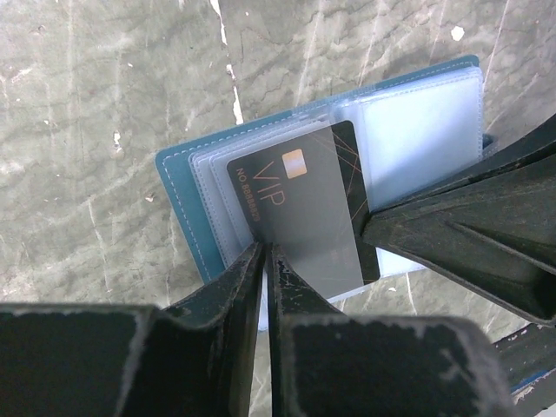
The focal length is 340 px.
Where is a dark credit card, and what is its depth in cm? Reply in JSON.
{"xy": [300, 187], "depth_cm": 14.2}
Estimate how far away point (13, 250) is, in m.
0.127
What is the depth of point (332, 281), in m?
0.167
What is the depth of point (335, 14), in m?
0.142
